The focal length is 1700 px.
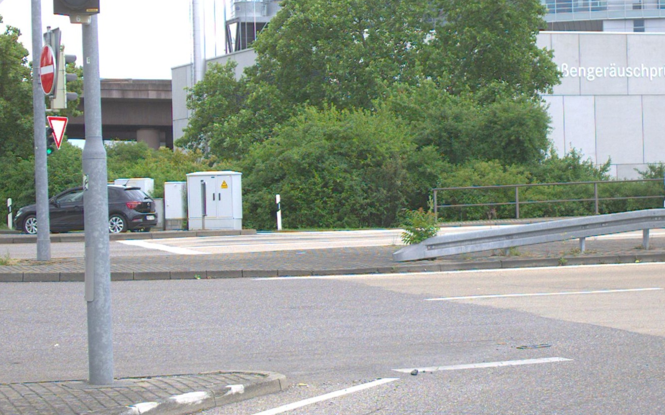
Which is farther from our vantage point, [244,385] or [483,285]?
[483,285]

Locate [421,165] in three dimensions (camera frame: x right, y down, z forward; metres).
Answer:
(2.70, -1.27, 51.85)

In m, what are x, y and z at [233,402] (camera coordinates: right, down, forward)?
(-0.62, 1.23, 10.78)

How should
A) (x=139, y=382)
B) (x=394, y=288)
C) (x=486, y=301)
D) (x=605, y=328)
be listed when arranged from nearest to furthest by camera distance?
(x=139, y=382)
(x=605, y=328)
(x=486, y=301)
(x=394, y=288)

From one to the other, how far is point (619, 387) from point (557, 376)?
0.86m

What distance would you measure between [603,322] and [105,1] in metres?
7.54

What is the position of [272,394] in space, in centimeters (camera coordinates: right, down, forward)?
(-40, 124, 1135)

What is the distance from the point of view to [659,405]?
36.0ft

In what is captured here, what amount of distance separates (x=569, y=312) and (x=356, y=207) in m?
33.0

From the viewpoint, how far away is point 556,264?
25.3 m

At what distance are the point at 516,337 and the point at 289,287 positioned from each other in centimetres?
675

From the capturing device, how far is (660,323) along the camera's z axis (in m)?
16.5

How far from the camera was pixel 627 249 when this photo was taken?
27.5m

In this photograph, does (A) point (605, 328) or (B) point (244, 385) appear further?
(A) point (605, 328)

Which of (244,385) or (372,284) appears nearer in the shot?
(244,385)

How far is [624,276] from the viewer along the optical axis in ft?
76.5

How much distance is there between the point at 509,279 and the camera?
23009 millimetres

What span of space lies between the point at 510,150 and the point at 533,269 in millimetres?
29017

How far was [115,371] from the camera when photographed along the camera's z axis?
13.4 m

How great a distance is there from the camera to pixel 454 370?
43.0 feet

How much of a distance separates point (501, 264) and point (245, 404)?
14.3 metres

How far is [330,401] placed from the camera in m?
11.3

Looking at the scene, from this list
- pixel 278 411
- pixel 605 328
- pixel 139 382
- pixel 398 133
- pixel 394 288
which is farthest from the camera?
pixel 398 133
